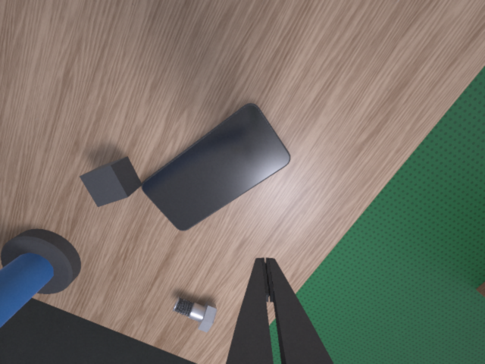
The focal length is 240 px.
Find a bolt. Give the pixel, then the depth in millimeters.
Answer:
(197, 312), 322 millimeters

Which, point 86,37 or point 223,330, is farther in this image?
point 223,330

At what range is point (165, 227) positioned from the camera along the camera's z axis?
0.304 meters

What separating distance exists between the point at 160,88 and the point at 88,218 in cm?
18.5

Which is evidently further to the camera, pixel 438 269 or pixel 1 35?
pixel 438 269

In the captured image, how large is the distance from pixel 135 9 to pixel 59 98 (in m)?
0.119

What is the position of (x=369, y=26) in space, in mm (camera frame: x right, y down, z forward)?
(117, -142, 223)

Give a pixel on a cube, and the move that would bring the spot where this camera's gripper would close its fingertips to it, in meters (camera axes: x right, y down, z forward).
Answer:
[111, 181], offset (-0.147, -0.056, 0.074)

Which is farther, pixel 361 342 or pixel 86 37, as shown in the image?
pixel 361 342

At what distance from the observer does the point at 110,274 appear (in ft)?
1.091

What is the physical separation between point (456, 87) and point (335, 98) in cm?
11.6

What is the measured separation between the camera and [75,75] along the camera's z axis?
24.6 centimetres

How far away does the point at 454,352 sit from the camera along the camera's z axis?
4.981ft

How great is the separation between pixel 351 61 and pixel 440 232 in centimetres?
139.0

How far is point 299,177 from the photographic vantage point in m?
0.276

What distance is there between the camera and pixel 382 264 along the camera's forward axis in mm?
1306

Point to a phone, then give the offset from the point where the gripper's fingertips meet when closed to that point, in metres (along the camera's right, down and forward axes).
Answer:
[218, 168], offset (-0.043, -0.070, 0.095)

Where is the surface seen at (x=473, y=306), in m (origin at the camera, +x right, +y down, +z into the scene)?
(1.309, 0.707, 1.387)

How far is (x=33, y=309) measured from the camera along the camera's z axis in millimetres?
523

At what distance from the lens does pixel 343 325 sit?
146.8 cm
